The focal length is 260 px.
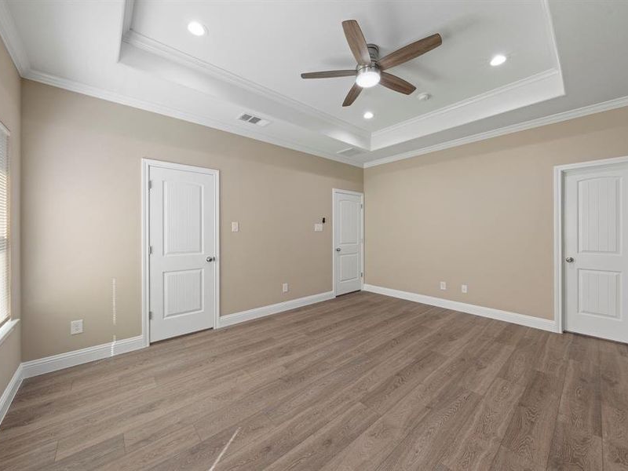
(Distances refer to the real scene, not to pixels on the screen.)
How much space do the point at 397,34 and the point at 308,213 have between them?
2.84m

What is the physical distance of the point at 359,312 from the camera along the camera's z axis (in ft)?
14.0

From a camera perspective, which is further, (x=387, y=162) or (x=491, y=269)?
(x=387, y=162)

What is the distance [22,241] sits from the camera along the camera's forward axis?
90.5 inches

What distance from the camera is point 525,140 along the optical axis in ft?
12.1

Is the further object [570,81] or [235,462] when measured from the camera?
[570,81]

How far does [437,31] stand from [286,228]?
3029 mm

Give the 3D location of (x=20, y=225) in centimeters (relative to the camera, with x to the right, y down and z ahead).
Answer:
(-262, -9, 227)

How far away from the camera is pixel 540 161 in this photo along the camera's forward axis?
3587mm

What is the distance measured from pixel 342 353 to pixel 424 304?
7.92 feet

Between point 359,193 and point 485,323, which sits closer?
point 485,323

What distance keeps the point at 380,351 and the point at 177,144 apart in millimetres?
3397

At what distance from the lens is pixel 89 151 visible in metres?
2.61

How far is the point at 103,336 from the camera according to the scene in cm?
269

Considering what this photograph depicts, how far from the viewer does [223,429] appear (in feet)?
5.74

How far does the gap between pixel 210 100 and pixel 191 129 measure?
1.93 ft

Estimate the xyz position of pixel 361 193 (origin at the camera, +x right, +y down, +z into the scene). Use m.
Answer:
(1.00, -0.90, 5.63)

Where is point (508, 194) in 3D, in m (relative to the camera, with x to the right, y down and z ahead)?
(2.77, -0.59, 3.85)

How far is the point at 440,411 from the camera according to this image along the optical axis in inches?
76.8

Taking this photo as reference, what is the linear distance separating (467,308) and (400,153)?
290 centimetres

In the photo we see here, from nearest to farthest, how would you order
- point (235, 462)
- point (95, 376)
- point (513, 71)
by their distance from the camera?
point (235, 462) → point (95, 376) → point (513, 71)

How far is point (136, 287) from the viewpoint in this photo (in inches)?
114

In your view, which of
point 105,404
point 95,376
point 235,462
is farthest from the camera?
point 95,376
